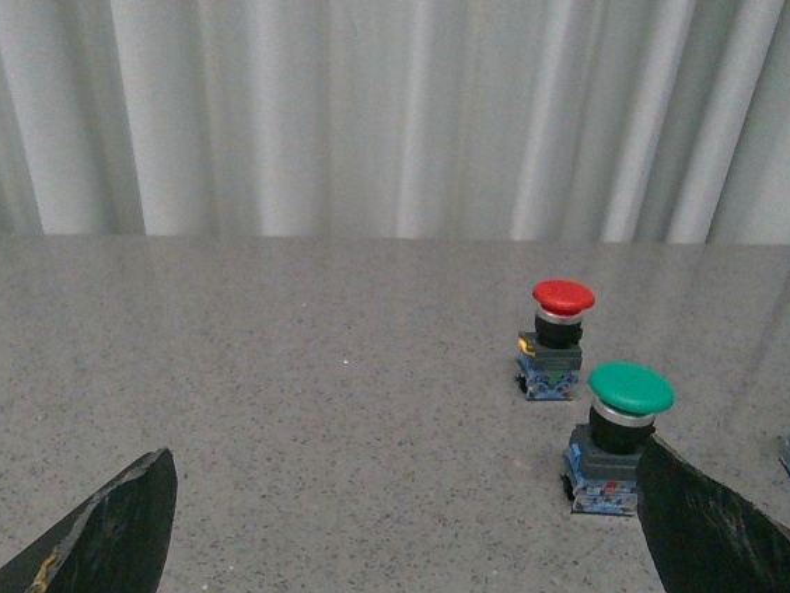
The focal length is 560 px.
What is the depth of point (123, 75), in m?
0.588
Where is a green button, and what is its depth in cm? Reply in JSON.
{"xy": [628, 386], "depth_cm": 26.9}
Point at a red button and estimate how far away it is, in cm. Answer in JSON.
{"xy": [562, 297], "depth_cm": 35.2}
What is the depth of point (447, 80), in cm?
60.1
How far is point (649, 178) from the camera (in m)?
0.651
